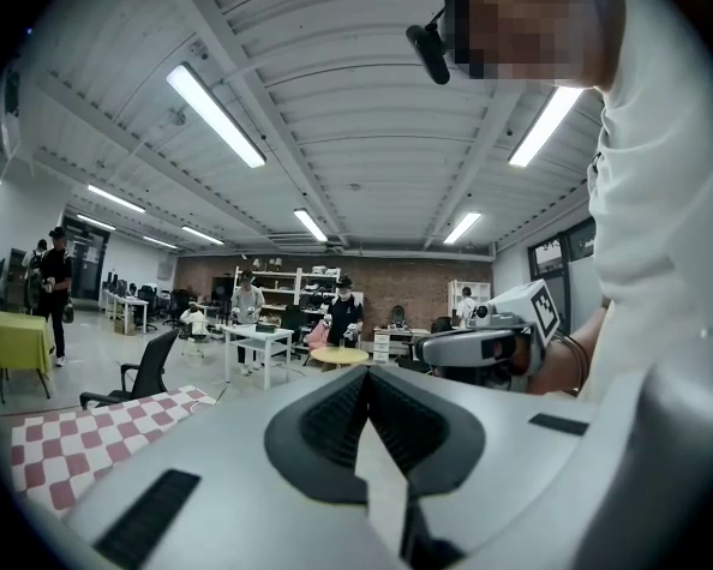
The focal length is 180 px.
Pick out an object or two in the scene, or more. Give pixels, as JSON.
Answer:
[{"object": "tabletop", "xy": [70, 445]}]

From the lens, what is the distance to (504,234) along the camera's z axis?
3.328m

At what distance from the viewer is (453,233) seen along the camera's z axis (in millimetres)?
2864

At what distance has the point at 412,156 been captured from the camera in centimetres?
177.4

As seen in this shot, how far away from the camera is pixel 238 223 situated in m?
3.834

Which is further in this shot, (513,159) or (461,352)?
(513,159)

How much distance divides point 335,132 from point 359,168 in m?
0.612

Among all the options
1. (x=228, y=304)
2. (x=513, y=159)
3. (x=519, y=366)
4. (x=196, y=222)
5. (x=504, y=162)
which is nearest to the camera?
(x=519, y=366)

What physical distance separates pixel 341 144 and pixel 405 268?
3.369m

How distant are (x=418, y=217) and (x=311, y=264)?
9.899 ft

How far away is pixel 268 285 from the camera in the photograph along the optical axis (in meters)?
4.662

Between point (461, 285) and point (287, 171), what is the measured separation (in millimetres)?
4340

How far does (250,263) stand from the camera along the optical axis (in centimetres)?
479.3

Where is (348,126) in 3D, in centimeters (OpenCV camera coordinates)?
(-8.7, -157.9, 145.0)

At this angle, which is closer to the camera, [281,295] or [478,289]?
[478,289]

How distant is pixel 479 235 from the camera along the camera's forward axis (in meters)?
3.607

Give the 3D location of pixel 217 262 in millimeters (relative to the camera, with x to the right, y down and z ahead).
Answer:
(-4399, -692, 4948)

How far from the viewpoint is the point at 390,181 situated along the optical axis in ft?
7.533
